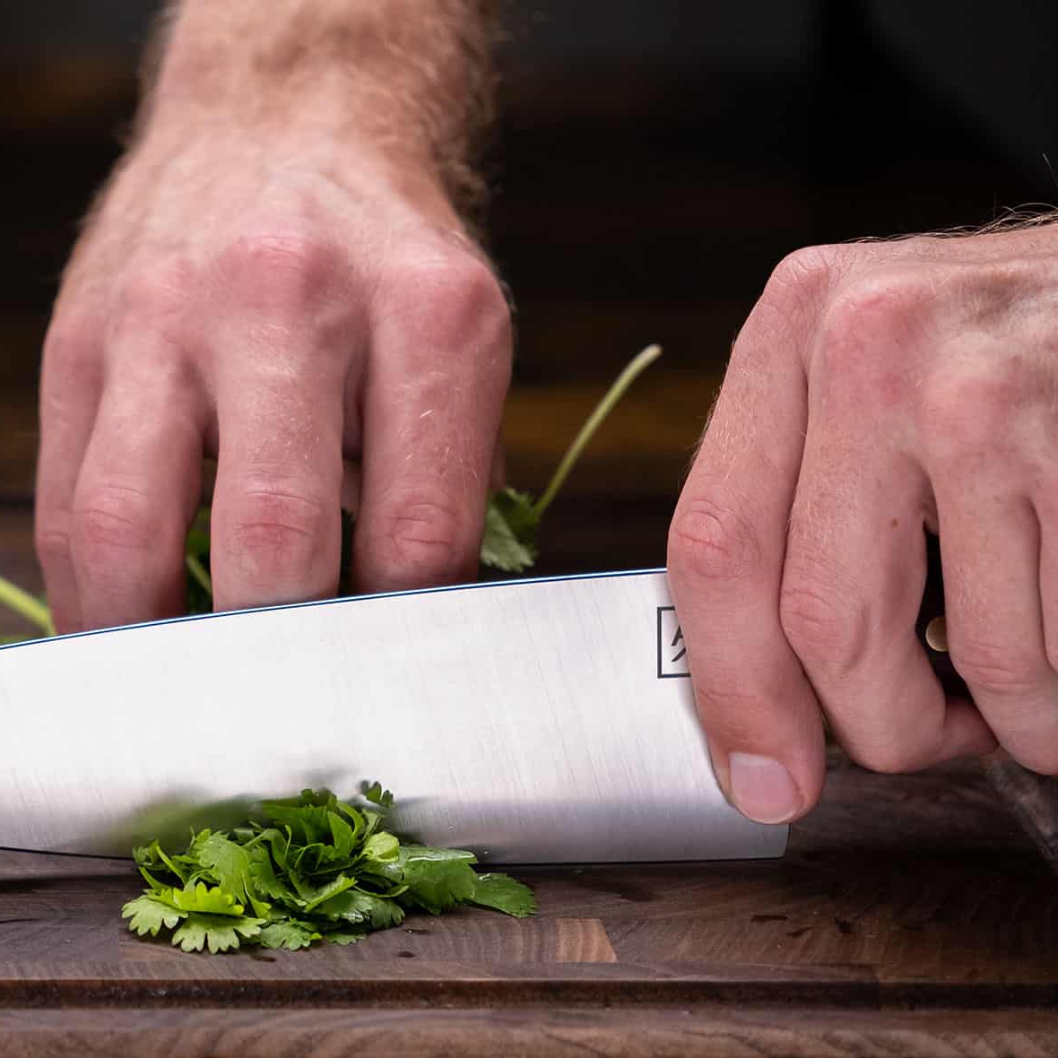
the chef knife camera range (centimeters)	42
approx. length of the cilantro bunch @ [307, 880] (centimeters)	7
camera range to the cilantro bunch @ [307, 880] (centimeters)	41
